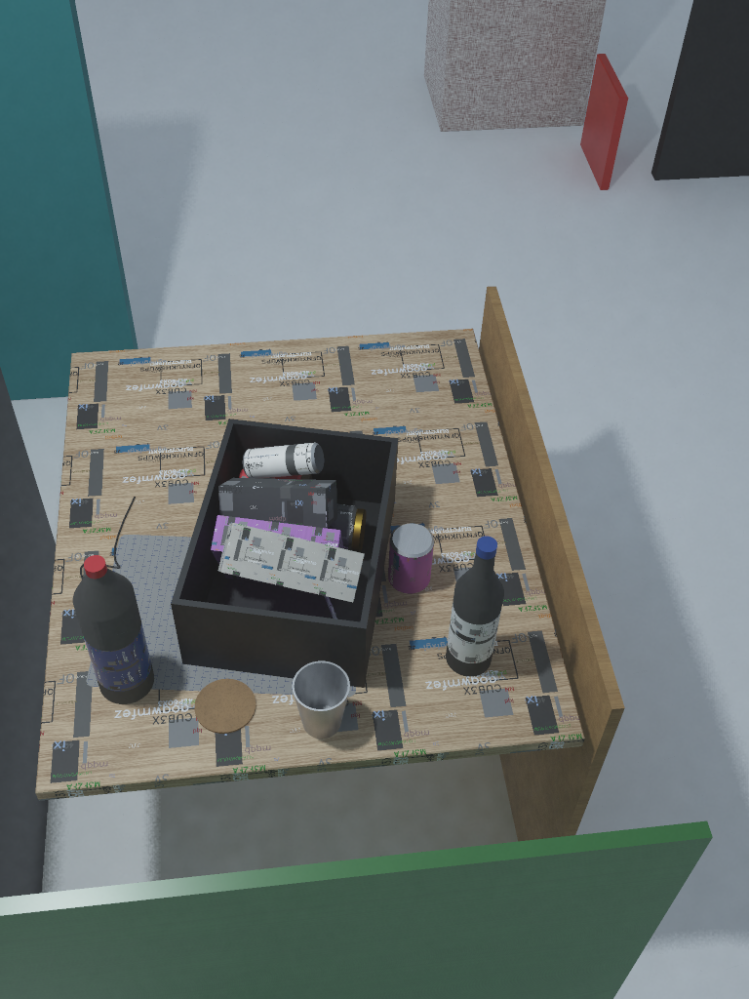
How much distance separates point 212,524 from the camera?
185.2cm

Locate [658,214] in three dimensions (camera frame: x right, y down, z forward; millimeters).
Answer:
(1019, -1023, 3958)

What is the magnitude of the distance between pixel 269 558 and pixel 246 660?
0.209 metres

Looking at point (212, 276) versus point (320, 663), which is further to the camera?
point (212, 276)

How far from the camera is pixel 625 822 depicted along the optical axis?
2.449 m

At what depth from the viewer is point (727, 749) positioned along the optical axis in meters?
2.573

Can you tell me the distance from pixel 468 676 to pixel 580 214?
8.459 ft

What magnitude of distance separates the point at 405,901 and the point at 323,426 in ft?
3.506

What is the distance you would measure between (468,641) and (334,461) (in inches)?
17.13

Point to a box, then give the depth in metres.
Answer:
(280, 500), 1.831 metres

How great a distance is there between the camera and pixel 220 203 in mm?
3933

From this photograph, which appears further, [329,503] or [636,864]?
[329,503]

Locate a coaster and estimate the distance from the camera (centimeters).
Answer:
(224, 705), 175.1 centimeters

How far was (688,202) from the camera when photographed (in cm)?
401.0

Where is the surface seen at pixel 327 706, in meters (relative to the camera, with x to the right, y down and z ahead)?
(-0.075, 0.330, 1.755)

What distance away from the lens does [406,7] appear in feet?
16.211

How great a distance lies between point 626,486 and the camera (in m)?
3.101

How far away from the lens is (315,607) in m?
1.881

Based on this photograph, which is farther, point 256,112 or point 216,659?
point 256,112
